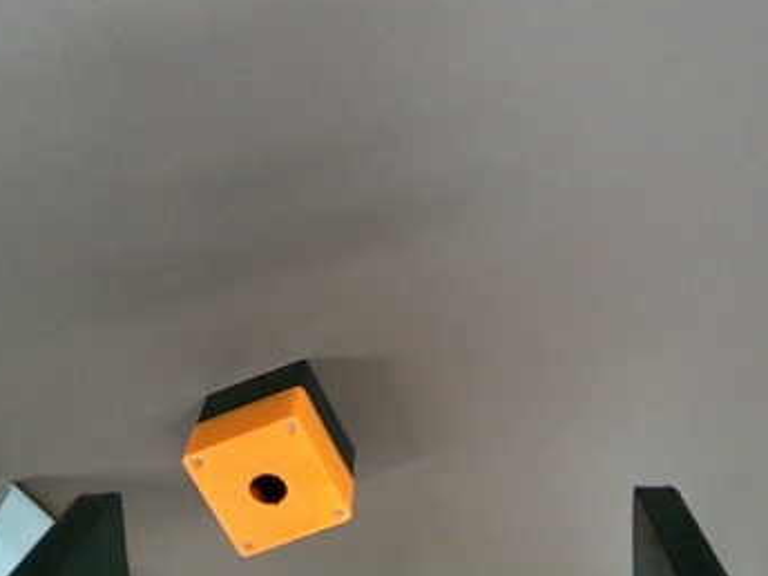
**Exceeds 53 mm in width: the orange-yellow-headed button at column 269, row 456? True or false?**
True

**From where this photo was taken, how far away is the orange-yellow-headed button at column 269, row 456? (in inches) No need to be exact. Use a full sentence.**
The orange-yellow-headed button at column 269, row 456 sits 19 in from the camera.

